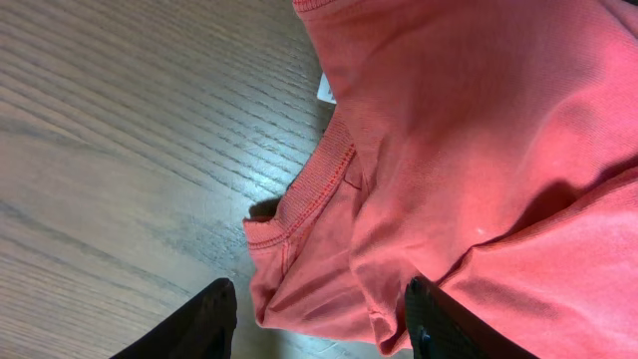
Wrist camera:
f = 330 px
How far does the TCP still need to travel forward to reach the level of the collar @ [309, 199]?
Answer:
The collar @ [309, 199]: 0.078 m.
